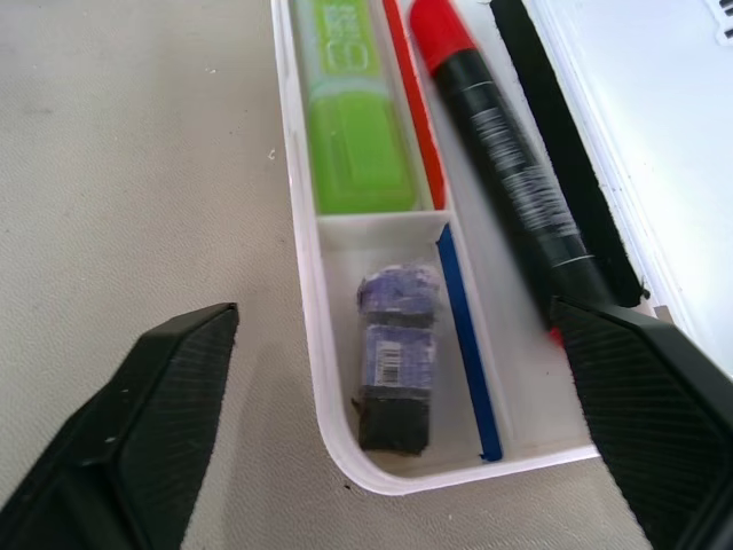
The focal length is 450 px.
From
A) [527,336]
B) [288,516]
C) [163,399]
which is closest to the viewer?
[163,399]

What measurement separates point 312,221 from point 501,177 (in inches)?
2.22

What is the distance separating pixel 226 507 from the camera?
0.333 ft

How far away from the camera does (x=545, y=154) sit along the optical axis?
0.460 ft

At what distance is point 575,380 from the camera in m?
0.090

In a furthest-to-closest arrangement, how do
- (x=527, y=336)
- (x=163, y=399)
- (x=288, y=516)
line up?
(x=527, y=336)
(x=288, y=516)
(x=163, y=399)

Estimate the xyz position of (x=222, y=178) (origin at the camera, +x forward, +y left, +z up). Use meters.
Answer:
(0.132, 0.041, 0.028)

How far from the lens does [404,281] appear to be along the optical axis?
0.113 m

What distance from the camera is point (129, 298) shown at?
117mm

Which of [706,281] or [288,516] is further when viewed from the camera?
[706,281]

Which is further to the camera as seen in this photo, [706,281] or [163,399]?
[706,281]

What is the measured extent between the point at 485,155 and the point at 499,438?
0.078 meters

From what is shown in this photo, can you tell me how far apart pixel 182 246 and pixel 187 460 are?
0.221 feet

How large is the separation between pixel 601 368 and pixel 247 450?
0.258ft

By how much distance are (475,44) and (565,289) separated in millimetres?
97

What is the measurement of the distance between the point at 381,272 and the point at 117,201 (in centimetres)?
7.7

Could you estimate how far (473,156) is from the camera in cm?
13.8

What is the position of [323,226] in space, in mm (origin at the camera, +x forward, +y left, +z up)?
(116, 10, 12)

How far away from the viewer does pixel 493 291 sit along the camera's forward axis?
0.128m

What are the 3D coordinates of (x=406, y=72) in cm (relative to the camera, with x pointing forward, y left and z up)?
(13.7, -1.4, 6.2)

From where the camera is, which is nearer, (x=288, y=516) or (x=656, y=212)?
(x=288, y=516)

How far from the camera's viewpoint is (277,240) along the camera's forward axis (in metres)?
0.128

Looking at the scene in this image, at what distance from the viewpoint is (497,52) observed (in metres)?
0.157
